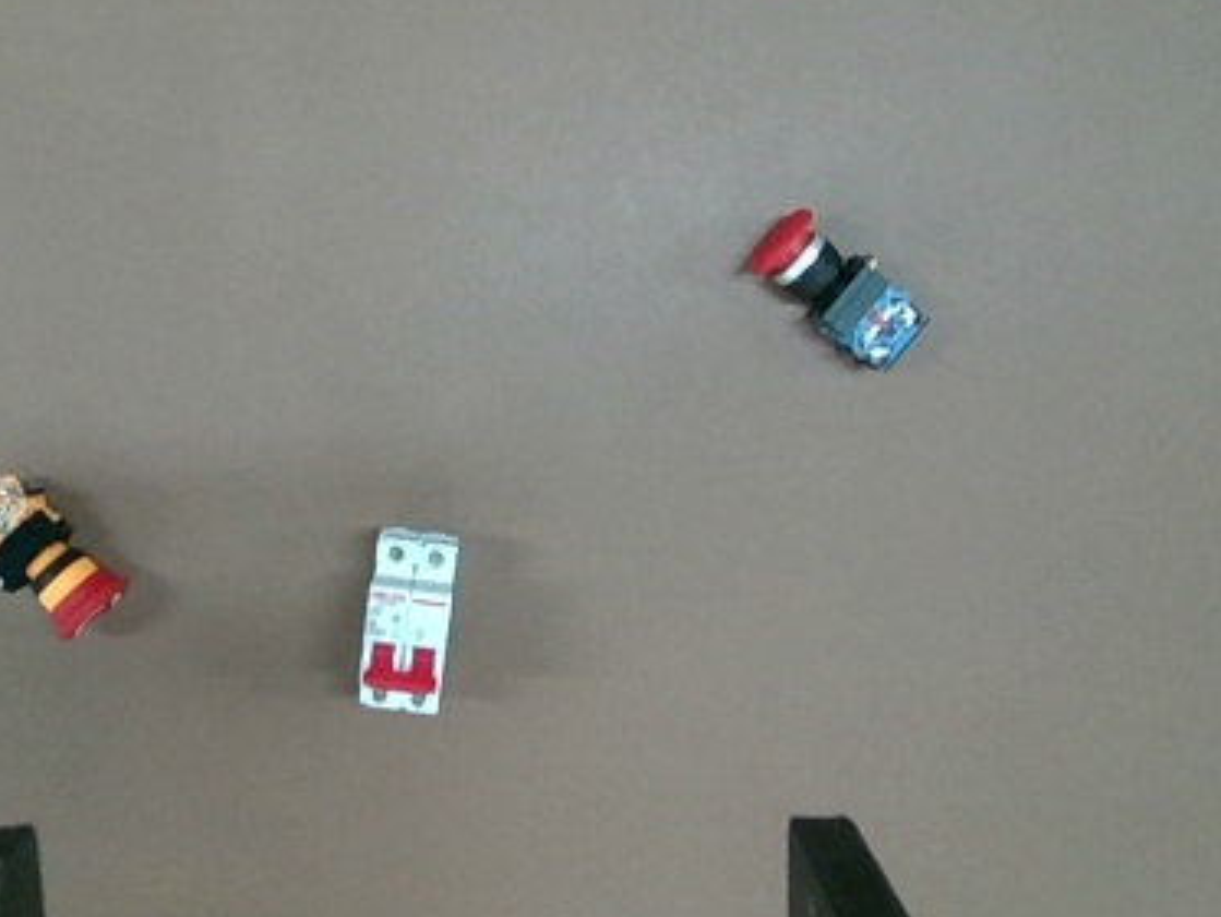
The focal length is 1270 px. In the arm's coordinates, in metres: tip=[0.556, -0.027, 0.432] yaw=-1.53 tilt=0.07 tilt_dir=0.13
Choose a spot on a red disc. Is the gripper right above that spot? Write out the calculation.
Red disc: pixel (793, 230)
Where the gripper would land: (473, 469)
Offset right in the picture ≈ 0.144 m
Offset up in the picture ≈ 0.107 m
Picture right, in the arm's axes = (cos(yaw), sin(yaw)) = (cos(-1.53), sin(-1.53)) = (0.041, -0.999)
Picture up, in the arm's axes = (-sin(yaw), cos(yaw)) = (0.999, 0.041)
Move = offset right × picture right + offset up × picture up = 0.144 × (0.041, -0.999) + 0.107 × (0.999, 0.041) = (0.113, -0.139) m
Goal = tip + move = (0.556, -0.027) + (0.113, -0.139) = (0.669, -0.166) m
Length of the move = √(0.113² + (-0.139)²) = 0.179 m
Lined up (within 0.02 m)? 0.179 ≥ 0.02, so no
